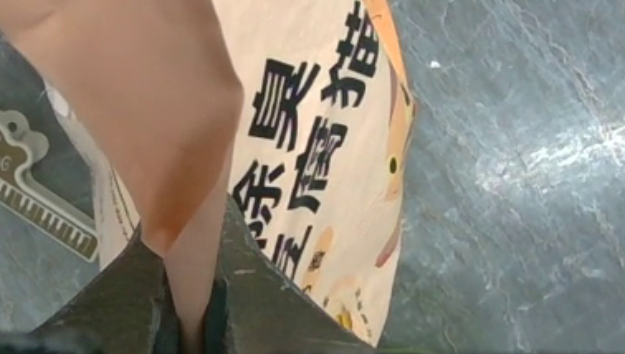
Seen from the camera, of pixel (619, 52) and pixel (184, 141) the further one is pixel (619, 52).
Along the camera's viewing axis, pixel (362, 232) is 24.6 centimetres out.
Pixel (154, 250) sits 10.4 centimetres from the camera.
The scene depth at pixel (518, 71) is 35.8 centimetres.
Pixel (619, 52) and pixel (518, 71) are 4.6 centimetres apart.
Measured point to point, pixel (109, 101) and pixel (432, 298) are 30.9 centimetres apart.
Of pixel (432, 298) and pixel (109, 101), nearest the camera position is pixel (109, 101).
